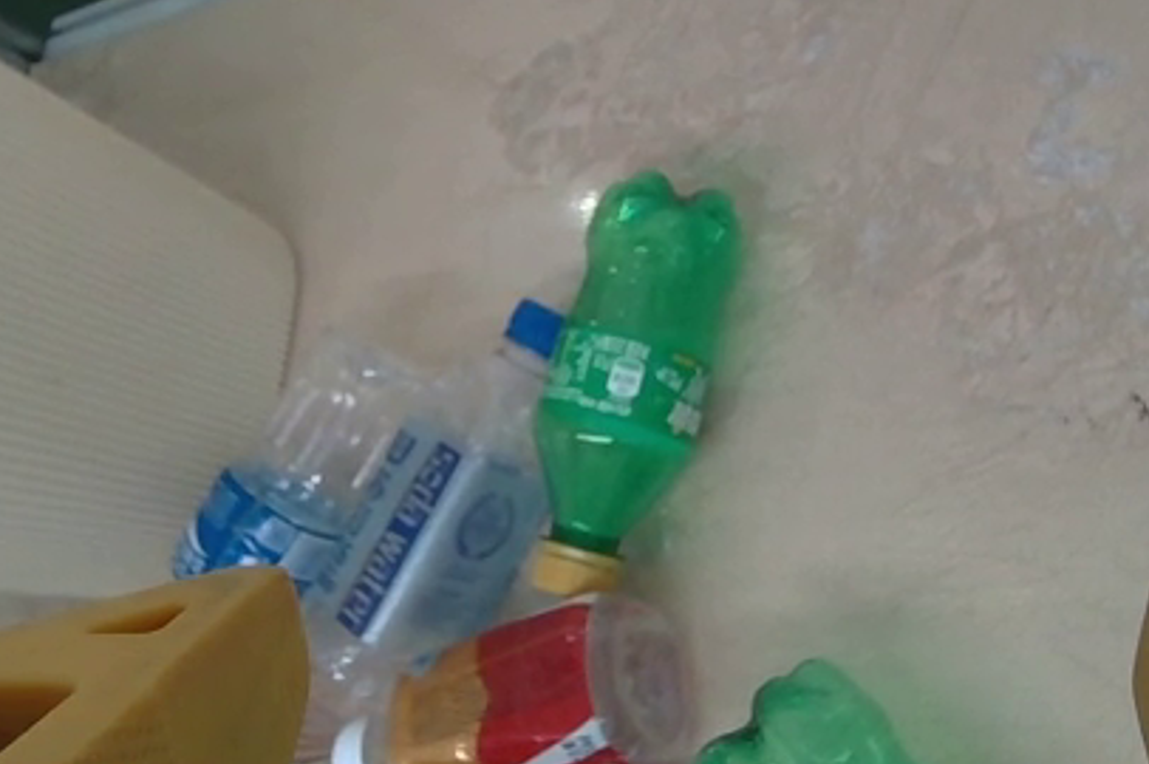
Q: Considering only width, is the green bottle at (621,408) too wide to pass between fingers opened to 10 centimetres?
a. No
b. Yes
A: a.
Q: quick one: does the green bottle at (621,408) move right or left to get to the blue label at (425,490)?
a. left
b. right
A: a.
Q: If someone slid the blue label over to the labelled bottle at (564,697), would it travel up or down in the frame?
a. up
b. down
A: b.
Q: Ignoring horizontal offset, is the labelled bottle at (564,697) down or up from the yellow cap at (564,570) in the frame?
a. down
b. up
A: a.
